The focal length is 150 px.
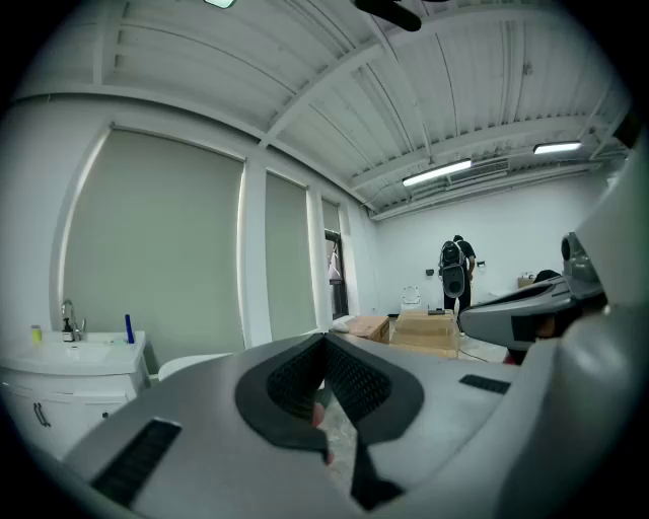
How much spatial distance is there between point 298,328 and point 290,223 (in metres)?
1.35

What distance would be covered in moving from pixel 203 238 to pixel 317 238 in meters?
1.38

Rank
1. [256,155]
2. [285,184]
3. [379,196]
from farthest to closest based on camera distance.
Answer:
[379,196] > [285,184] > [256,155]

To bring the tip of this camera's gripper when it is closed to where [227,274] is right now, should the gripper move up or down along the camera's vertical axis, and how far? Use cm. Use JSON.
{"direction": "down", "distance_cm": 9.1}

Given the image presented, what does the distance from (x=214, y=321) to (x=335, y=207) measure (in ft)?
8.55

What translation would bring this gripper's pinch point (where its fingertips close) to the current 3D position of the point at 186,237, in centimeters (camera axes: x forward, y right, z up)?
(92.3, -115.5, 22.9)

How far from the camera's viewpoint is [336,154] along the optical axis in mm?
2005

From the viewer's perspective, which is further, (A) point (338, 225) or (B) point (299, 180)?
(A) point (338, 225)

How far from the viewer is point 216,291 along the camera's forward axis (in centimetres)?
117.6

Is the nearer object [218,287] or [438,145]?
[218,287]

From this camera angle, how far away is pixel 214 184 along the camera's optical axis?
1.25 meters

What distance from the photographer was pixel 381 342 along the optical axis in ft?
5.11

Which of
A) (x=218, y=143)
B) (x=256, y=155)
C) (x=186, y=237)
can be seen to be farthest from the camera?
(x=256, y=155)

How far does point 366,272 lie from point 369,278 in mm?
167

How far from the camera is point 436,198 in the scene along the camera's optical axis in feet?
8.64

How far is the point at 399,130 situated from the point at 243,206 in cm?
214.9

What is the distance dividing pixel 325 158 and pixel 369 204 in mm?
1610

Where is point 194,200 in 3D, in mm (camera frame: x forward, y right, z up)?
(1101, -1162, 531)

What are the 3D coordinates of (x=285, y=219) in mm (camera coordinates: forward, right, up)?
(1900, -475, 502)

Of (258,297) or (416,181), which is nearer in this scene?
(258,297)

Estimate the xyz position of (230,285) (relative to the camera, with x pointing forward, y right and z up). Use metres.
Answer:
(1.282, -0.846, -0.248)

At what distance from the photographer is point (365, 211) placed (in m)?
3.44

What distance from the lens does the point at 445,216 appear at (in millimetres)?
2859

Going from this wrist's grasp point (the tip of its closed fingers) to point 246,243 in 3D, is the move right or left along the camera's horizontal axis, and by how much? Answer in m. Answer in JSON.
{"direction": "left", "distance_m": 0.707}

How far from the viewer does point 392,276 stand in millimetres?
3530

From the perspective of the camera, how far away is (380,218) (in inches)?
139.97

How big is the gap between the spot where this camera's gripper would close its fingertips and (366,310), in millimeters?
2908
